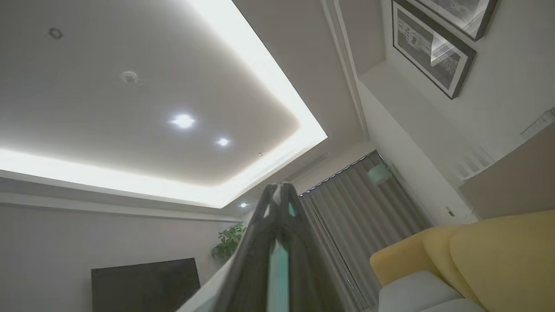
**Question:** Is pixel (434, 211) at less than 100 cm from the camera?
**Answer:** no

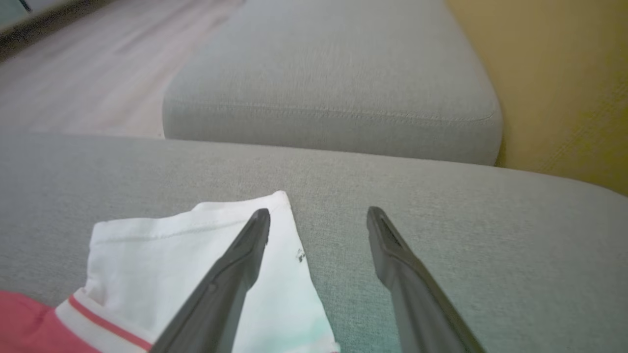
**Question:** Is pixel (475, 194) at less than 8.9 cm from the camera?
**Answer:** no

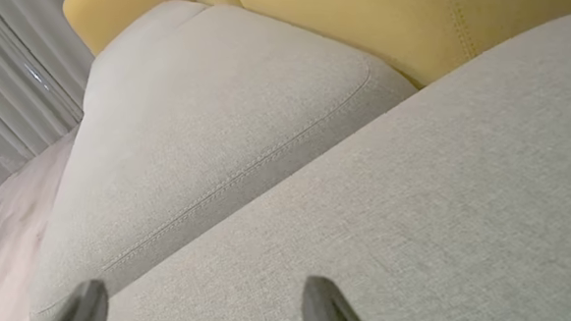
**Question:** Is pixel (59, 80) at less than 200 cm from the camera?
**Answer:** no

